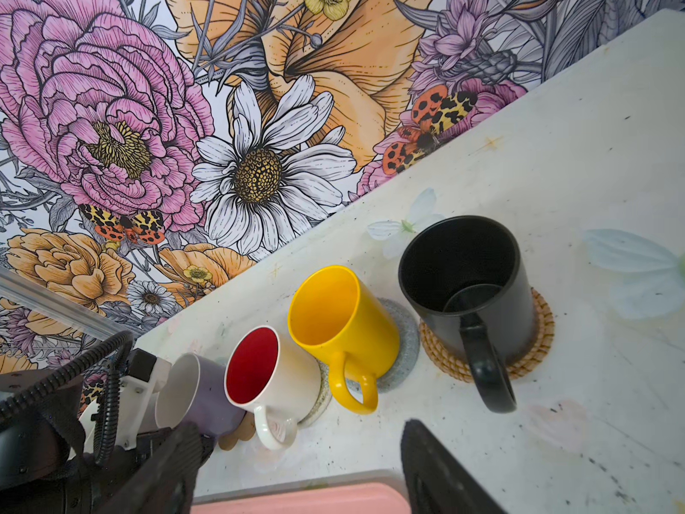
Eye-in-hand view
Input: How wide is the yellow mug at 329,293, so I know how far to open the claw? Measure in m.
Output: Maybe 0.078 m.
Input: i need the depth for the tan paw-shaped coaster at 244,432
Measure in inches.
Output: Somewhere near 15.1 in.
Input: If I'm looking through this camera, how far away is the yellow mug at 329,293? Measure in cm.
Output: Somewhere near 31.2 cm.
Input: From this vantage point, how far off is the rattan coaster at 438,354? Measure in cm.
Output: Maybe 27.9 cm.
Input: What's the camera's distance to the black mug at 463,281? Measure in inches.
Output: Estimated at 10.8 in.
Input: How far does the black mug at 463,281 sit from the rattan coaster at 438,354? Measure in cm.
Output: roughly 7.0 cm
